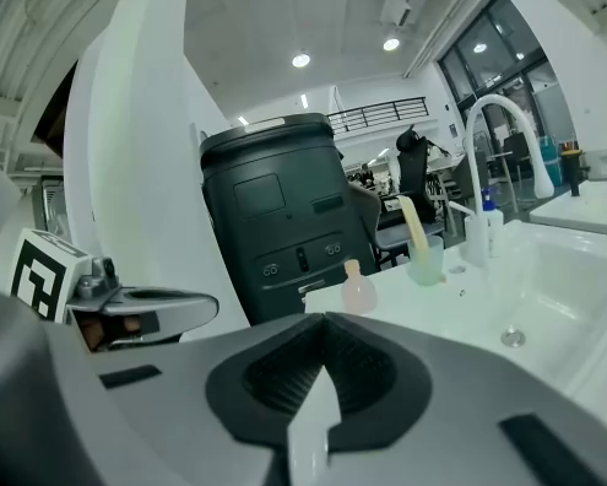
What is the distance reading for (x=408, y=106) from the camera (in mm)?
4197

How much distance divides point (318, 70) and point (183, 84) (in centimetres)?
537.0

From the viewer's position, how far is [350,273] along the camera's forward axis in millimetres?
361

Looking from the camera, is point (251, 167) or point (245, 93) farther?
point (245, 93)

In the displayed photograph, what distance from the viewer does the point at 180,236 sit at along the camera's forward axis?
40.7 cm

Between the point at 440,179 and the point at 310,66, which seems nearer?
the point at 440,179

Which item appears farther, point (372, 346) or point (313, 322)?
point (313, 322)

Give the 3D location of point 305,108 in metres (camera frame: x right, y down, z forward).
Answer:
(-0.007, -3.970, 4.656)

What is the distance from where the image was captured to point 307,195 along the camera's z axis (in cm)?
59.4

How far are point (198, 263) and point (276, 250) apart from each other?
0.799 ft

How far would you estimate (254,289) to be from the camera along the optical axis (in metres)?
0.630

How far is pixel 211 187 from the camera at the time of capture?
0.588 metres

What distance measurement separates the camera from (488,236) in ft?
0.974

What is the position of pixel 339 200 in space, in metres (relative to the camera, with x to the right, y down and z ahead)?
(0.123, -0.147, 0.619)

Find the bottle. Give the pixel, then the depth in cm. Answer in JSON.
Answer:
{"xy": [358, 290], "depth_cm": 35.8}

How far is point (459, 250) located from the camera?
0.377 meters

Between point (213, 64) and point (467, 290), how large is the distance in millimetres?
5623

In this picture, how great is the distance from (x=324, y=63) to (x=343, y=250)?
5619 millimetres
